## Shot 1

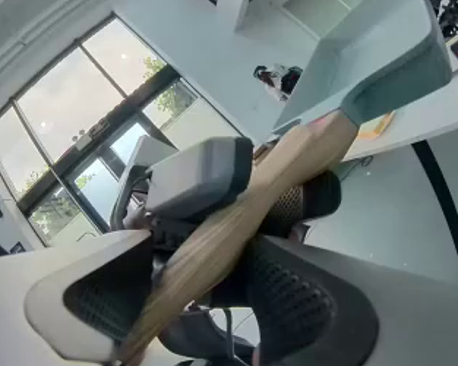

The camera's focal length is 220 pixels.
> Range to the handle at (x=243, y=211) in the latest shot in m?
0.10 meters.
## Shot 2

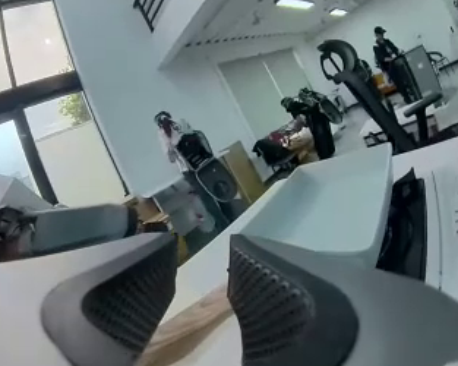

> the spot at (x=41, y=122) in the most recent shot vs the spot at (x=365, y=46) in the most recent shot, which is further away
The spot at (x=365, y=46) in the most recent shot.
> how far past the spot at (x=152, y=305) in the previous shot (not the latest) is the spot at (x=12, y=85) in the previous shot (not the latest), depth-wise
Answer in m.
2.38 meters.
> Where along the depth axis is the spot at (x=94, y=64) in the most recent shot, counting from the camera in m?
2.38 meters.
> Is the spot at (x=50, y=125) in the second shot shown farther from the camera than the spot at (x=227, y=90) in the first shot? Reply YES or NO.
NO.
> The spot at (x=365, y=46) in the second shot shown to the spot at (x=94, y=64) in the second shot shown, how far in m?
5.32 meters.
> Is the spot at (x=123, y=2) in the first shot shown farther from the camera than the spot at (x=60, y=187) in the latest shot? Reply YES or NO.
YES.
